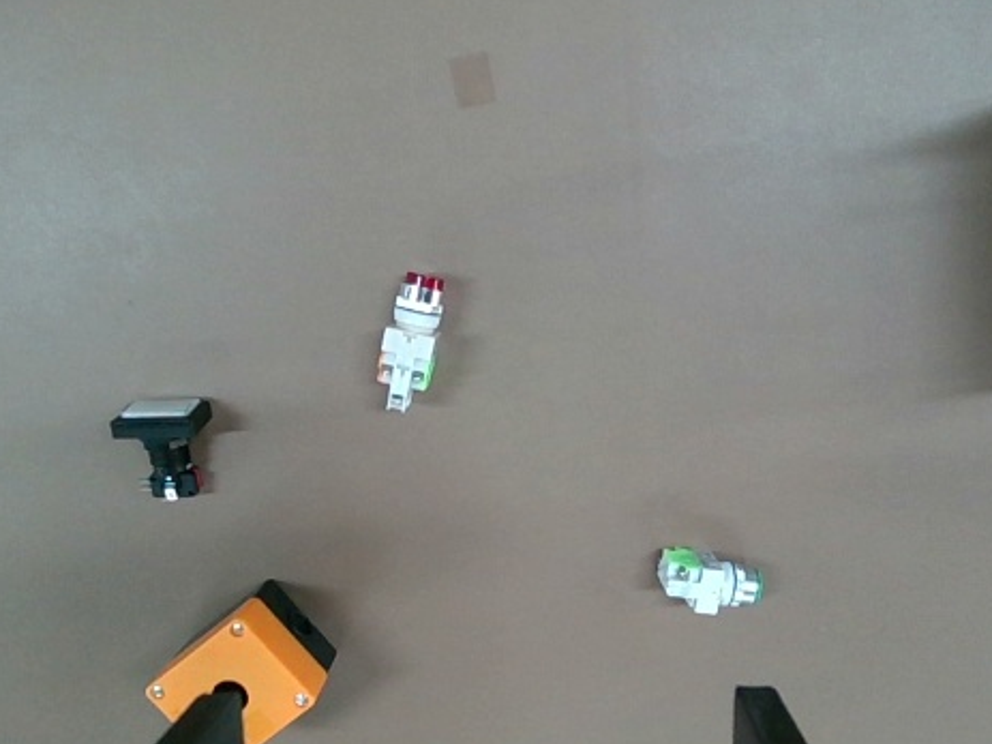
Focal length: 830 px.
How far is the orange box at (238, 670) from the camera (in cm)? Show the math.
Real size ≈ 7.5 cm
Edges: (205, 632), (287, 726)
Apparent size = √((287 - 205)² + (726 - 632)²) = 125 px
Depth = focal length × real size / apparent size = 830 × 7.5 / 125 = 49.8 cm
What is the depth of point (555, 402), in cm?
53.5
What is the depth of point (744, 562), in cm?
55.9
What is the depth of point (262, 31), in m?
0.49
